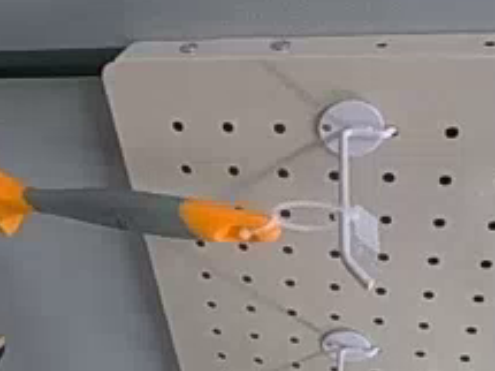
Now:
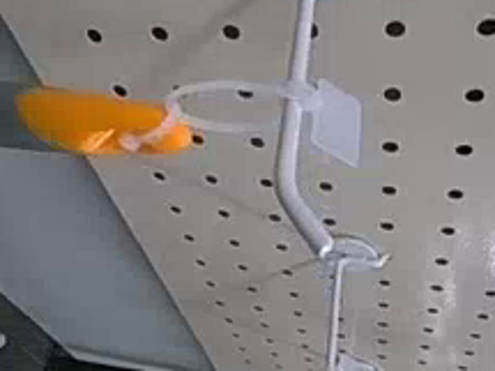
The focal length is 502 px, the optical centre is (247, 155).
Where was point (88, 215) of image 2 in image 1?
[121, 314]
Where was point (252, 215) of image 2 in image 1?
[274, 310]
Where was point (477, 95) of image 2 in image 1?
[441, 222]
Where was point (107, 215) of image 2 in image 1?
[139, 314]
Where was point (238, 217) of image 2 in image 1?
[262, 312]
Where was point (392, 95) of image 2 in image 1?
[385, 220]
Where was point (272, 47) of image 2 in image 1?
[309, 184]
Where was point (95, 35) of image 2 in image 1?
[187, 169]
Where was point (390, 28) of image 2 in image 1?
[385, 177]
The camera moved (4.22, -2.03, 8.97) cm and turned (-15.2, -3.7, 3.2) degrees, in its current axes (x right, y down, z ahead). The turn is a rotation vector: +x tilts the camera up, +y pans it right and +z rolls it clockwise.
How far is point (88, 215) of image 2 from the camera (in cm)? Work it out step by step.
Match in image 1: (121, 314)
Lens distortion: small
Without the rotation = (121, 314) rotated by (15.2, 3.7, -3.2) degrees = (165, 180)
Shift in x = 165 − 88 = 77 px
Pixels from centre = 165 − 247 = -82 px
Depth = (focal length × move right − pixels from centre × move ahead) / shift = (502 × 4.22 − (-82) × 8.97) / 77 = (2118.44 − (-735.54)) / 77 = 2853.98 / 77 = 37.1 cm
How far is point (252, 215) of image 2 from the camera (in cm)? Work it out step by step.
Match in image 1: (274, 310)
Lens distortion: small
Without the rotation = (274, 310) rotated by (15.2, 3.7, -3.2) degrees = (310, 170)
Shift in x = 310 − 252 = 58 px
Pixels from centre = 310 − 247 = 63 px
Depth = (focal length × move right − pixels from centre × move ahead) / shift = (502 × 4.22 − 63 × 8.97) / 58 = (2118.44 − 565.11) / 58 = 1553.33 / 58 = 26.8 cm
